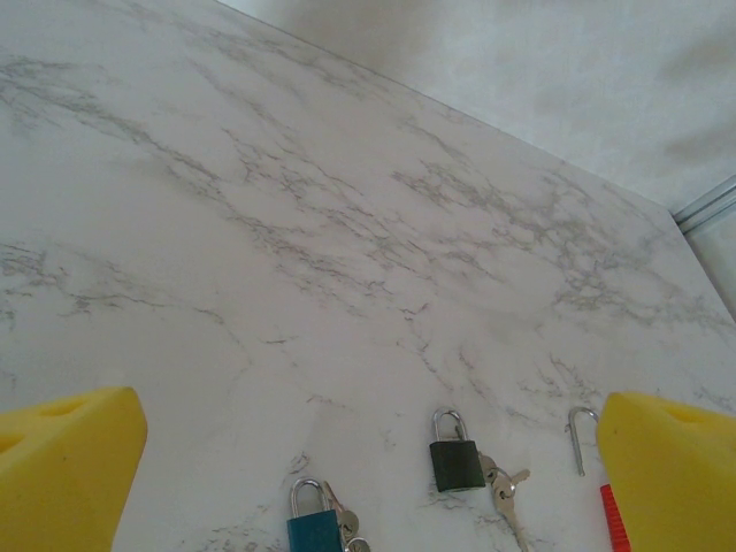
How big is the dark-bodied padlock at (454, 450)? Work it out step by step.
True span ≈ 5.3 cm
Edge pixels: (446, 408), (462, 489)
Span in the image = √((462 − 446)² + (489 − 408)²) = 83 px
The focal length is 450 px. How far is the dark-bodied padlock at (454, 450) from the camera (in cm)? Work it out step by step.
Distance from the camera = focal length × true span ÷ span in the image = 450 × 5.3 ÷ 83 = 28.7 cm
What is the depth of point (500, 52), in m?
0.506
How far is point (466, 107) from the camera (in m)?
0.565
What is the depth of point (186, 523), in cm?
20.1
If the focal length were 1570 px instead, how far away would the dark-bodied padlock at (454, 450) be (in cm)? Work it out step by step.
Distance from the camera = focal length × true span ÷ span in the image = 1570 × 5.3 ÷ 83 = 100.3 cm
